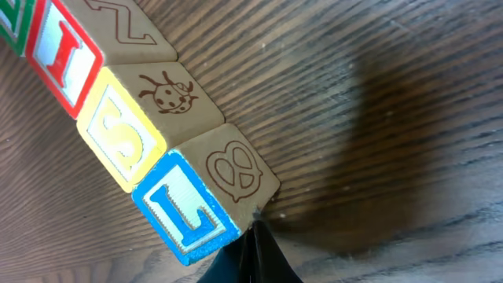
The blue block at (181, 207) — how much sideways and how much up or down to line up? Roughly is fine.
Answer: left: 19 mm / up: 23 mm
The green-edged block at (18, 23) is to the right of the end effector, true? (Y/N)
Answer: N
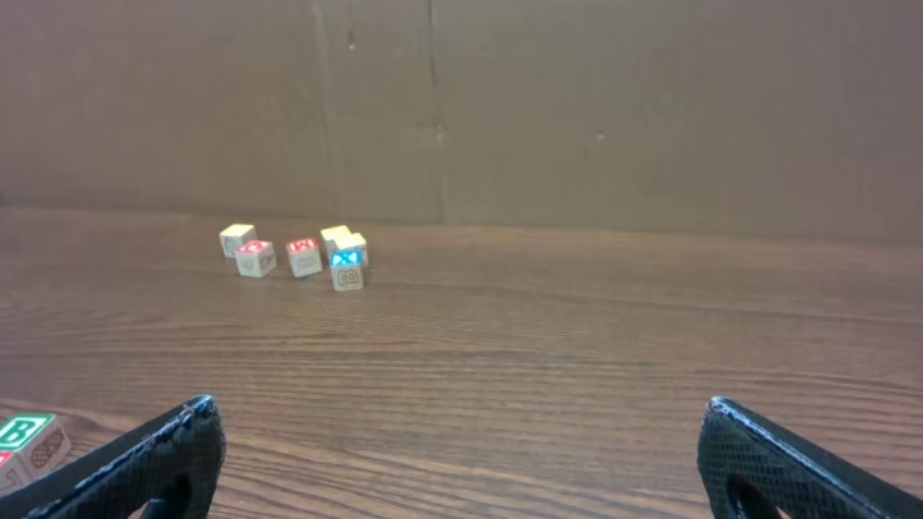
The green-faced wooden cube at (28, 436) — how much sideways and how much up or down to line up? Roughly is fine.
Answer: left: 271 mm / down: 167 mm
